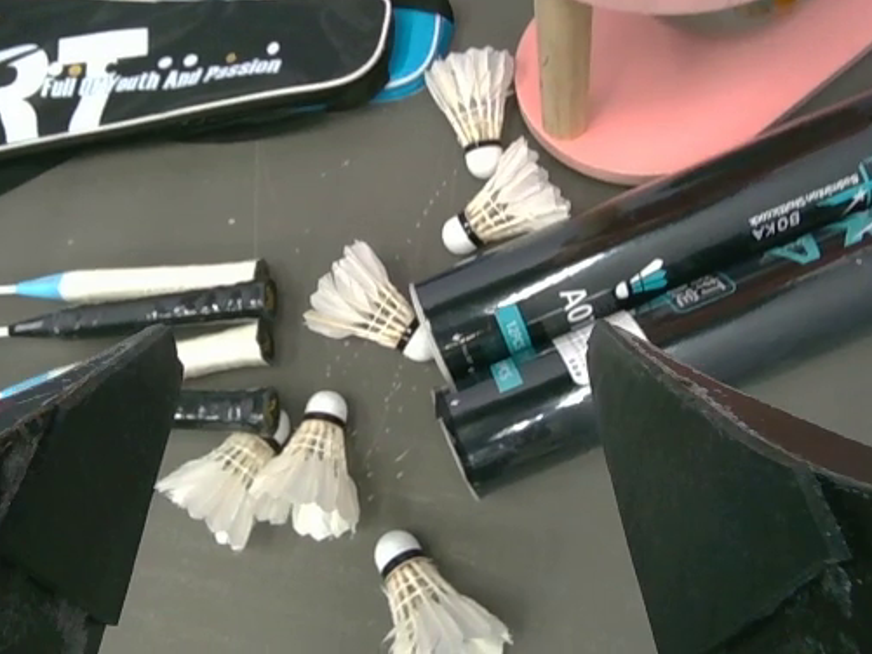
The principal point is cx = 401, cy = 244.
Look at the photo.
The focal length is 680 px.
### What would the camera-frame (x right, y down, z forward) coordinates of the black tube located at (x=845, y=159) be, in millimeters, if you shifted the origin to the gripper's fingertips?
(255, -68, 233)

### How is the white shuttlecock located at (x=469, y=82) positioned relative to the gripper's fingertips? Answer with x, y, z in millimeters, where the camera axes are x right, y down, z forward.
(50, -131, 320)

